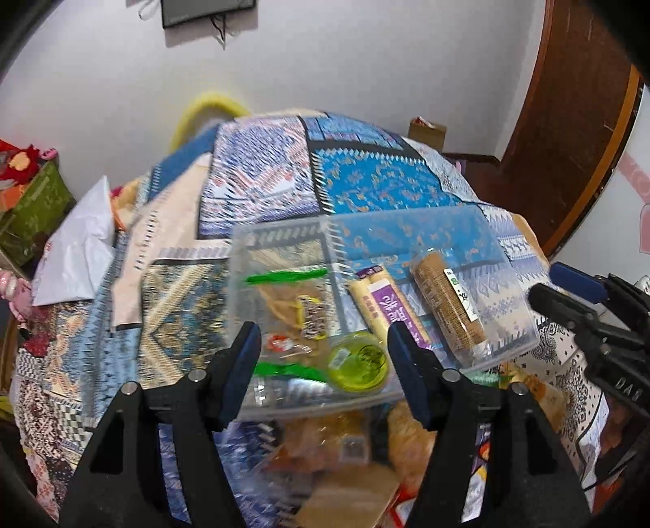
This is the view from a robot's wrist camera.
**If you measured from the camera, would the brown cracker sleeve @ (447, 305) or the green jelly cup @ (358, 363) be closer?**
green jelly cup

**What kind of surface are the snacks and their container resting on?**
A patterned patchwork cloth

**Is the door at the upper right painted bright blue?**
No, the door is dark brown.

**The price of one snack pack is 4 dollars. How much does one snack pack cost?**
One snack pack costs 4 dollars.

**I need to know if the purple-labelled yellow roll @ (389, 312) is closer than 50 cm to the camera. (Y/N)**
Y.

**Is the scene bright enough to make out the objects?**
Yes, the scene is lit well enough to make out the objects clearly.

